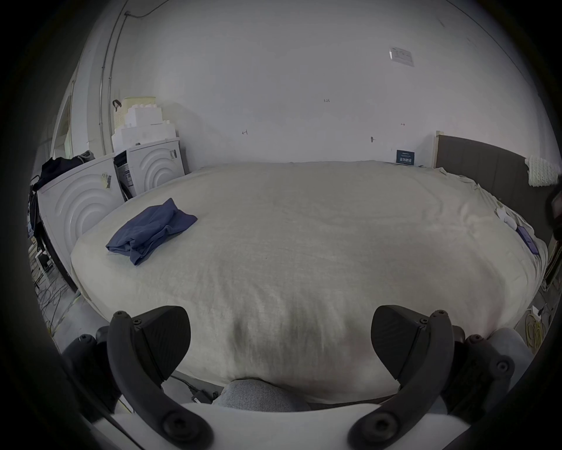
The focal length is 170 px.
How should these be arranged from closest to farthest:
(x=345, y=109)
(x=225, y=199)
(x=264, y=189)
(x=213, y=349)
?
(x=213, y=349)
(x=225, y=199)
(x=264, y=189)
(x=345, y=109)

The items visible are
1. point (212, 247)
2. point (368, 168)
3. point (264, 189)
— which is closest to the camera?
point (212, 247)

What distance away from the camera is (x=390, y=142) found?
989 mm

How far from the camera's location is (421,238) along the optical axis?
260 mm

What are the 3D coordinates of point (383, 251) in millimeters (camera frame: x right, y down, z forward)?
(175, 44, 248)

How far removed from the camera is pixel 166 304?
7.21 inches

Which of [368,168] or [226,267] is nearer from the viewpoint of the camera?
[226,267]

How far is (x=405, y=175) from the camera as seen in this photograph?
0.662 metres

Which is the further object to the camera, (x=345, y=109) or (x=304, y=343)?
(x=345, y=109)

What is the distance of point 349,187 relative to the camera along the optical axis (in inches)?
20.49

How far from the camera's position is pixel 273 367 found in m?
0.123

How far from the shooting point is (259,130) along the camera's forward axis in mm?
1137

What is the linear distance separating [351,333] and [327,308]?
42 millimetres

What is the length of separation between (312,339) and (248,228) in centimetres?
24.8

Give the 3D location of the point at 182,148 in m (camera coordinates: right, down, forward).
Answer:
(-0.946, -0.734, 1.292)

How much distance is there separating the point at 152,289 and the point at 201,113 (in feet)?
4.849

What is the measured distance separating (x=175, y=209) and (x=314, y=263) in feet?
1.187

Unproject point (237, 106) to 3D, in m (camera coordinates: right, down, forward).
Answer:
(-0.343, -0.931, 1.057)

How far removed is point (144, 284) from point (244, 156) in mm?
1239

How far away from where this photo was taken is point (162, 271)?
0.241m

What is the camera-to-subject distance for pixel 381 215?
1.147ft

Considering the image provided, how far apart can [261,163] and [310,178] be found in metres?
0.587

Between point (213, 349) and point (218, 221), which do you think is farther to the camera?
point (218, 221)
